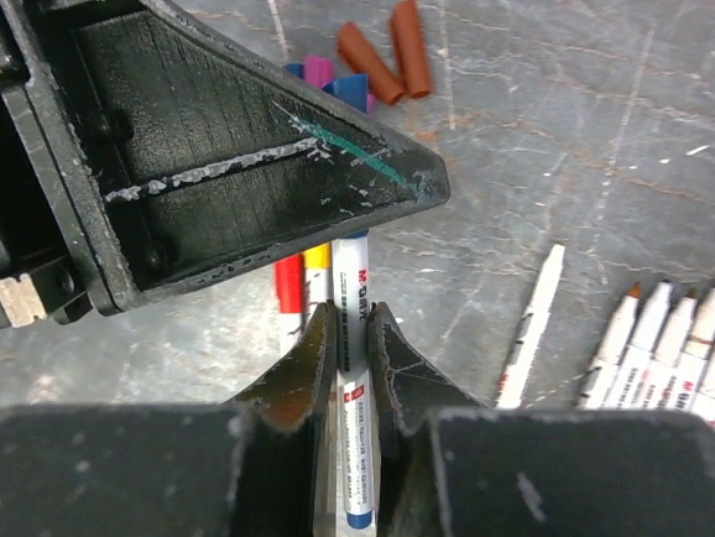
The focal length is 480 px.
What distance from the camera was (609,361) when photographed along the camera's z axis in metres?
0.201

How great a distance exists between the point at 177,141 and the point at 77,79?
2.2 centimetres

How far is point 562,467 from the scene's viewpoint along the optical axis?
0.105 feet

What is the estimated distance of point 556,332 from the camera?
21.3 cm

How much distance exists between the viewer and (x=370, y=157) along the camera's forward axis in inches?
4.58

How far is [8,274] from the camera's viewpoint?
8.7 centimetres

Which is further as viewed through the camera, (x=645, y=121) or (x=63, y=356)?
(x=63, y=356)

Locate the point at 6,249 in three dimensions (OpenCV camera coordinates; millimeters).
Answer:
(-64, -4, 88)

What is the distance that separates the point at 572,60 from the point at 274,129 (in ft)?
0.527

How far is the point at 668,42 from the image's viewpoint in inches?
7.87

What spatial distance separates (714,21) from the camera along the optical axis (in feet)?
0.643

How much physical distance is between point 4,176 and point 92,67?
29 millimetres

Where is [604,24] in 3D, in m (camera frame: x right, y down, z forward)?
(0.107, -0.106, 0.205)

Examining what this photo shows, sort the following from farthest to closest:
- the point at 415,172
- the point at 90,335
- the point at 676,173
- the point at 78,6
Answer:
1. the point at 90,335
2. the point at 676,173
3. the point at 415,172
4. the point at 78,6

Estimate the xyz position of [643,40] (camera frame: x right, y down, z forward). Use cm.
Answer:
(12.2, -9.7, 20.2)

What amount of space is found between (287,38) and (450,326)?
0.523ft

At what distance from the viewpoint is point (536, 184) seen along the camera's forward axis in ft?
0.698

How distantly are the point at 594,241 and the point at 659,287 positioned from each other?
0.104 ft

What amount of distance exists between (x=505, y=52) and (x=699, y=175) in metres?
0.097

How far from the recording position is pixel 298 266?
0.754ft

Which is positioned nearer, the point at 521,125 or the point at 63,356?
the point at 521,125

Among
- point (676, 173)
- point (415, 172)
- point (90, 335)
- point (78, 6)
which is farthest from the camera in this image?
point (90, 335)
